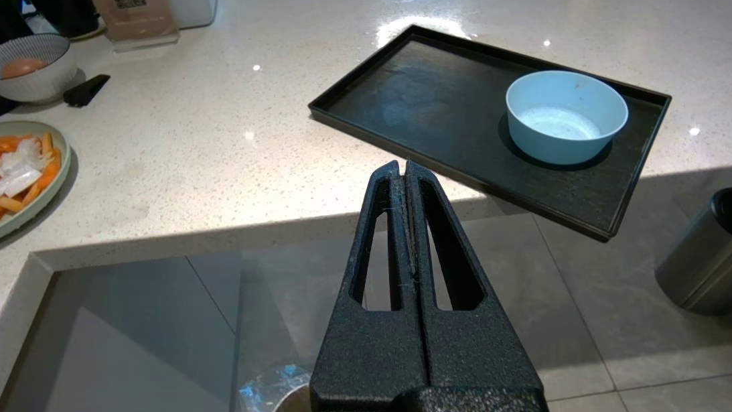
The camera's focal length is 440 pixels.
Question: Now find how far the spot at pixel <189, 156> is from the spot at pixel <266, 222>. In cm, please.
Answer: 14.6 cm.

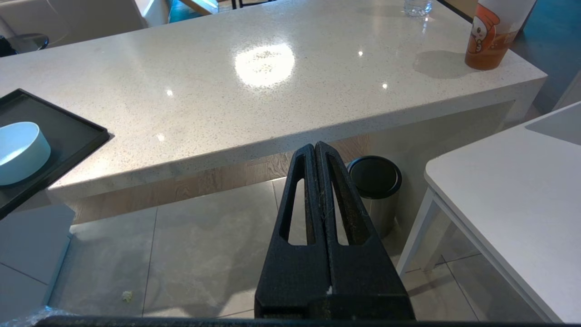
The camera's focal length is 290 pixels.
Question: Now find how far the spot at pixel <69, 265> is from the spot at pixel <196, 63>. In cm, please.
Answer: 117.4 cm.

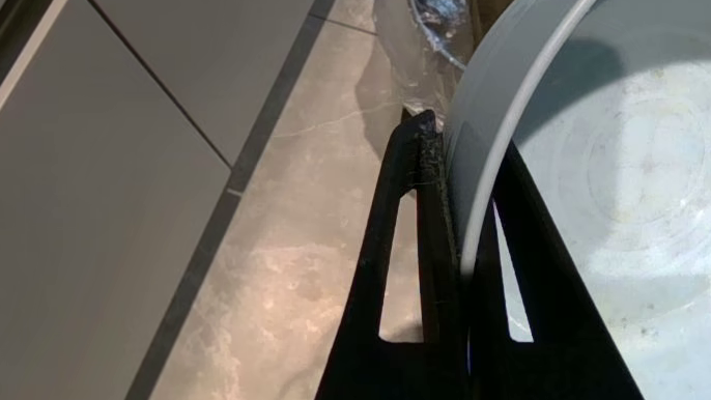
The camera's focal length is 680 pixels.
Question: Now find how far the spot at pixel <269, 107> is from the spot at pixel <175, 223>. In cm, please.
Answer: 26.0 cm.

